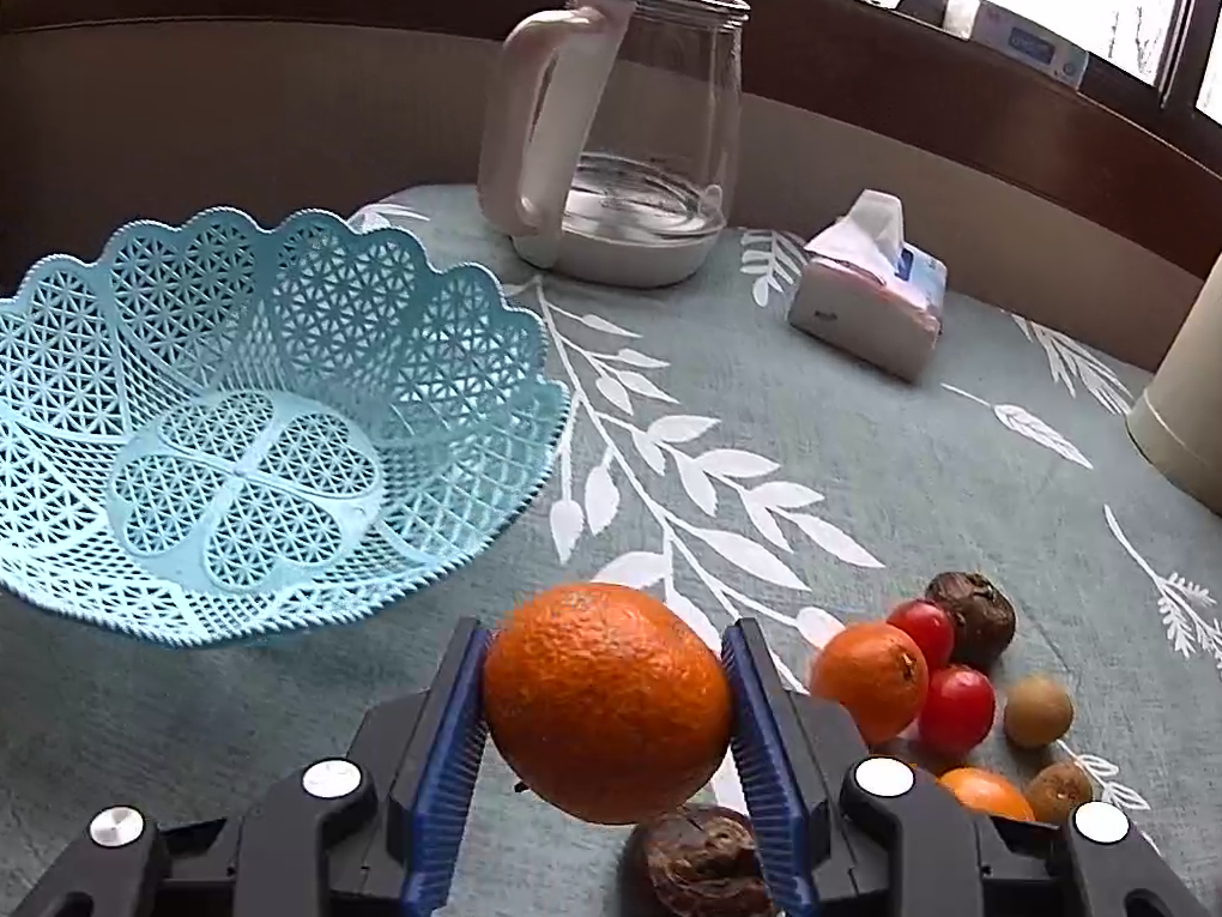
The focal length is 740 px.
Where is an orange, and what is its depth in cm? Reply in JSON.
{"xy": [606, 706], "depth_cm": 9.4}
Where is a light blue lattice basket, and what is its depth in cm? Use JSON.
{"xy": [213, 430], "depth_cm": 25.5}
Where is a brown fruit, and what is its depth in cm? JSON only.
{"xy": [1039, 711], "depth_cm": 22.0}
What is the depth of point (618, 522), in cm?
28.1
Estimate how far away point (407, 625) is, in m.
0.223
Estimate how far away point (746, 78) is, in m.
0.582
